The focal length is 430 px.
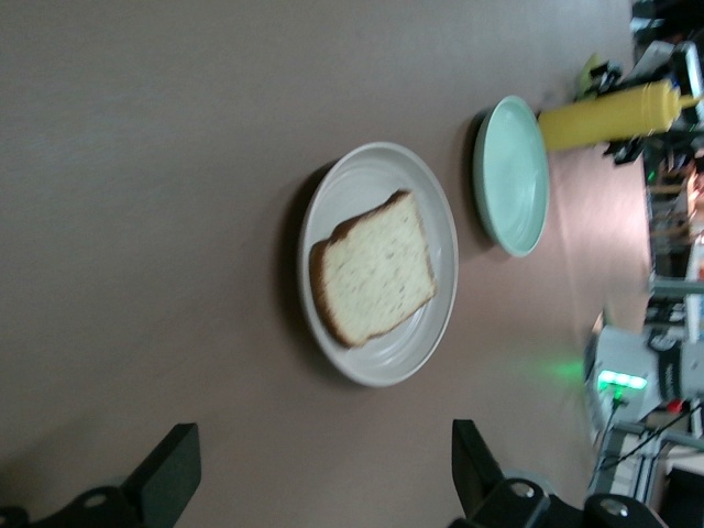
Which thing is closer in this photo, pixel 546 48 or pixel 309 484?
pixel 309 484

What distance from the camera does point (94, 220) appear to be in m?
0.222

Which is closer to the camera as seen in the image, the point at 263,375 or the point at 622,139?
the point at 263,375

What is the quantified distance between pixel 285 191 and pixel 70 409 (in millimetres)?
187

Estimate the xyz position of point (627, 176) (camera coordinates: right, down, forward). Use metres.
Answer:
(0.767, -0.260, 1.191)

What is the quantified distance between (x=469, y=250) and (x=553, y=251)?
0.302 meters

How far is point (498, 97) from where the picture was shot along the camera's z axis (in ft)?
1.898

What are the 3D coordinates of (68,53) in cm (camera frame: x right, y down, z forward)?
(-14.5, -10.9, 21.4)

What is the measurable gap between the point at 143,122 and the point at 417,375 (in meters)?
0.331

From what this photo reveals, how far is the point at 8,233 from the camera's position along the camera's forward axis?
196mm

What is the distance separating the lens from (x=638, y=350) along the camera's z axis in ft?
2.799

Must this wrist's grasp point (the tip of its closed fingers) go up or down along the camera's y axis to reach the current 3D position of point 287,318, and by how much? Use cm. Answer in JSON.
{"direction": "up", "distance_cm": 2.5}

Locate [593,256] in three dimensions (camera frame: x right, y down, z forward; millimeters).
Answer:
(521, -26, 928)

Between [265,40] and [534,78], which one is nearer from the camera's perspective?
[265,40]

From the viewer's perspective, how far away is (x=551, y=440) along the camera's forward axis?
726 mm

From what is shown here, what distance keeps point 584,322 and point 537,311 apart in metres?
0.272

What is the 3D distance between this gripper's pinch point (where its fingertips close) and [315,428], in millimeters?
183

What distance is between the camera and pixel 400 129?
1.371 feet

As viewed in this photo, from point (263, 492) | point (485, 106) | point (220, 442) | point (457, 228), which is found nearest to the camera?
point (220, 442)

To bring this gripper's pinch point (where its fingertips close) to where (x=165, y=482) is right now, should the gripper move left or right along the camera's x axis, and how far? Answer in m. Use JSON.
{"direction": "left", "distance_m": 0.045}

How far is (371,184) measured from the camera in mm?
377

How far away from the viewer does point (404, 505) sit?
1.373 feet

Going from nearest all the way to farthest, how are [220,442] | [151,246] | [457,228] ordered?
1. [151,246]
2. [220,442]
3. [457,228]

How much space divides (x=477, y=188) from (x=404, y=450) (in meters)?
0.305

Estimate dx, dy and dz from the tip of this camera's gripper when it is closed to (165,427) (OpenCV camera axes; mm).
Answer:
(-101, 31, 84)

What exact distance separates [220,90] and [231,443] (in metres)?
0.232

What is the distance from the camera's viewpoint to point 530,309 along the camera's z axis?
659 mm
